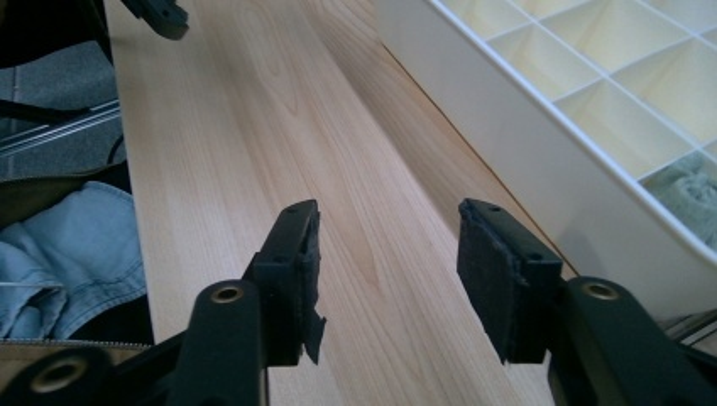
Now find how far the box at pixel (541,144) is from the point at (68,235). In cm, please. Around 35.5 centimetres, point to point.
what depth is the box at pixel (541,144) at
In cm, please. Maybe 16.8 centimetres.
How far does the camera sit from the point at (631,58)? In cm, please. 24.1 centimetres, roughly.
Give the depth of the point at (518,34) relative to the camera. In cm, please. Roughly 22.4 centimetres from the viewpoint.
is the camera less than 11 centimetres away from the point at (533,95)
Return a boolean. false
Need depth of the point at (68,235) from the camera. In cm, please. The depth is 30.2 centimetres.
